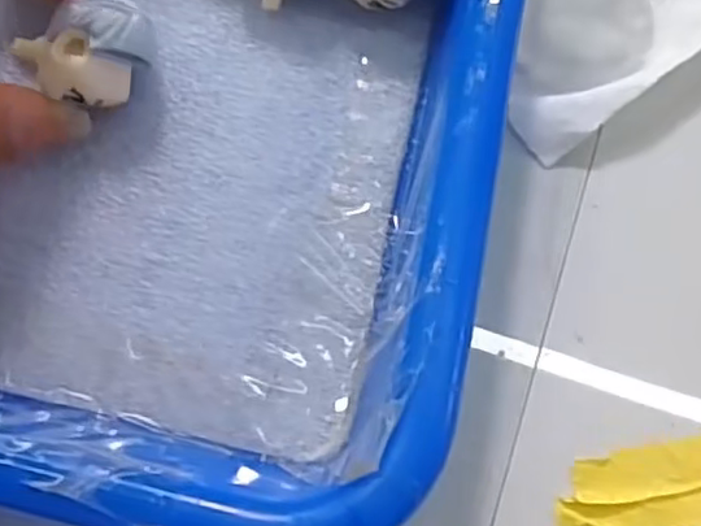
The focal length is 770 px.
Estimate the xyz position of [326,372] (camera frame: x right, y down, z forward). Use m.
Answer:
(-0.005, 0.022, 0.159)

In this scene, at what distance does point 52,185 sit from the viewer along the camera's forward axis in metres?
0.173

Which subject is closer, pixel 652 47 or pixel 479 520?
pixel 479 520

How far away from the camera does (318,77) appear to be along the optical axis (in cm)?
18.0

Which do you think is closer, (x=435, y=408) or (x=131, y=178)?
(x=435, y=408)

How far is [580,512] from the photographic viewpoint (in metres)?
0.155

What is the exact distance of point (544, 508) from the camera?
0.157m

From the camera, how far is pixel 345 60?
0.180 m

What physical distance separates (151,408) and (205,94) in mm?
73

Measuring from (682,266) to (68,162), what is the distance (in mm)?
139

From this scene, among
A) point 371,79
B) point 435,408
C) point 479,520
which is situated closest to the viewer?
point 435,408

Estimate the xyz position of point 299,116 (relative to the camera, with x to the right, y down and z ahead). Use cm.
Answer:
(-1.2, -3.4, 17.7)

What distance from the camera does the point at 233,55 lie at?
0.184 metres

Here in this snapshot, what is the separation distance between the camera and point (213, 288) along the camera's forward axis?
16.6cm

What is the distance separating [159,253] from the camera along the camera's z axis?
0.554ft

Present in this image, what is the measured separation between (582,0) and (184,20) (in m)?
0.095

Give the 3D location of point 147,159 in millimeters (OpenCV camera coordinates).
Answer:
(-47, -24, 176)

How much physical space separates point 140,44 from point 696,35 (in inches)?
5.09

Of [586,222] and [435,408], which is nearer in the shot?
[435,408]

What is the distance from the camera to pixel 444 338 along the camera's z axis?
14.0 centimetres

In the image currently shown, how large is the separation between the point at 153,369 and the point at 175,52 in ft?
0.249

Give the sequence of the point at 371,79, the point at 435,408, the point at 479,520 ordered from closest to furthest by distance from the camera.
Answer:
the point at 435,408, the point at 479,520, the point at 371,79
